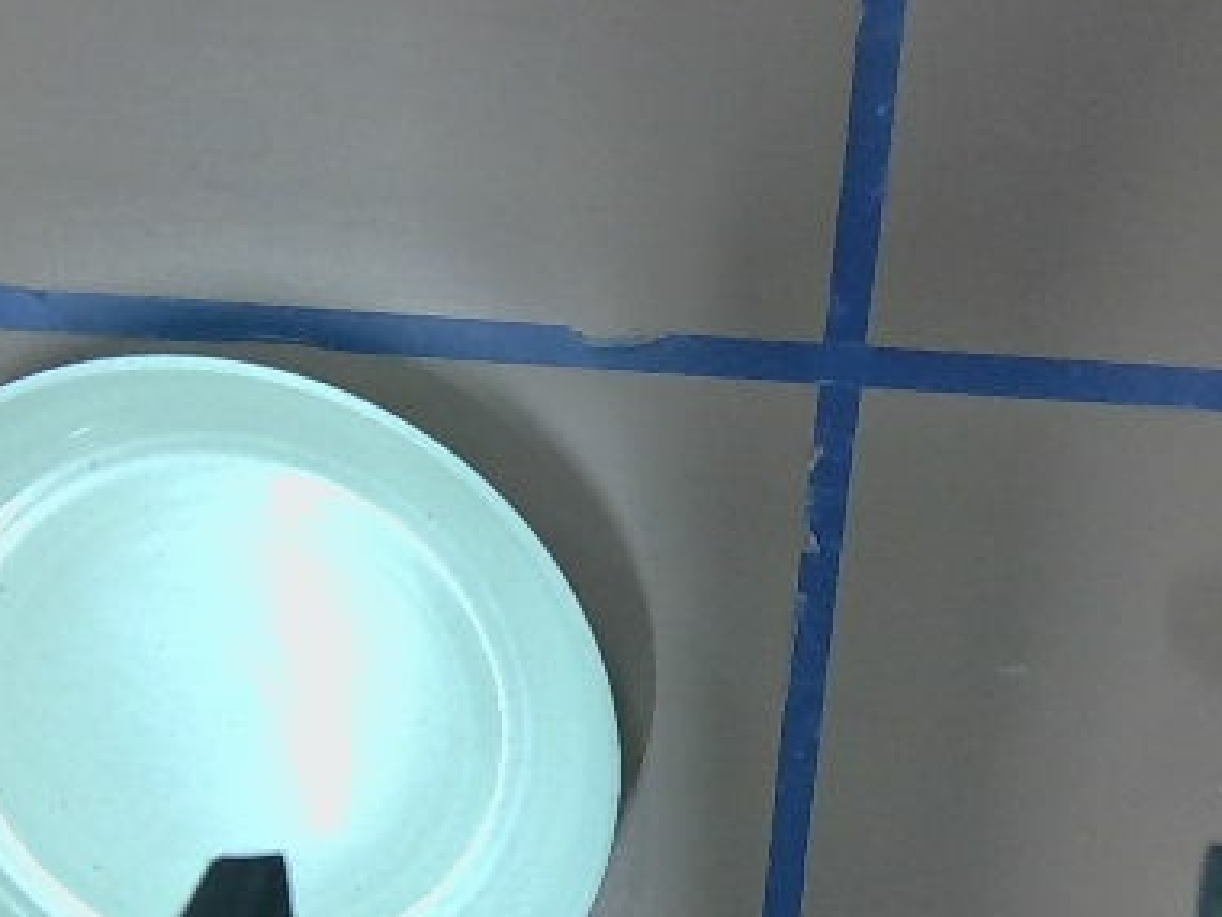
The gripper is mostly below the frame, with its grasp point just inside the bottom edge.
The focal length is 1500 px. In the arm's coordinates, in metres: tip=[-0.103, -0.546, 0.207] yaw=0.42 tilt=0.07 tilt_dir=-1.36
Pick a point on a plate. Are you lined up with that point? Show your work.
Plate: pixel (162, 612)
Spot straight below the gripper: (712, 453)
Error right in the image ~ -0.134 m
Error up in the image ~ -0.036 m
Image right, in the arm's axes = (cos(yaw), sin(yaw)) = (cos(0.42), sin(0.42)) = (0.913, 0.408)
Image up, in the arm's axes = (-sin(yaw), cos(yaw)) = (-0.408, 0.913)
Move = error right * image right + error up * image up = -0.134 * (0.913, 0.408) + (-0.036) * (-0.408, 0.913) = (-0.108, -0.088) m
Goal = tip + move = (-0.103, -0.546) + (-0.108, -0.088) = (-0.211, -0.634) m
Length of the move = sqrt((-0.108)**2 + (-0.088)**2) = 0.139 m
Lined up (within 0.02 m)? 0.139 >= 0.02, so no
